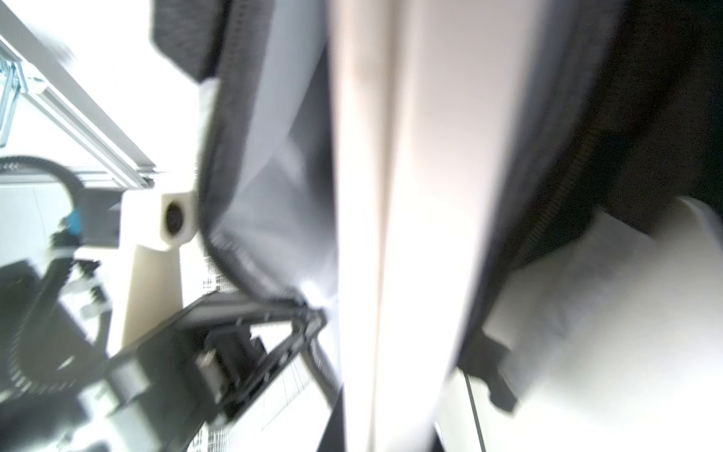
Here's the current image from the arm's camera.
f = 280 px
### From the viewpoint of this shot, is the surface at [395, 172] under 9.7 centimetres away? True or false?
True

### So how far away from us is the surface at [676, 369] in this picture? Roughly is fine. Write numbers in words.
Eleven centimetres

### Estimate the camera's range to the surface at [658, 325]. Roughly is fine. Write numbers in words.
Twelve centimetres

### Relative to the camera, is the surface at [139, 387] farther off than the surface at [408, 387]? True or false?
True

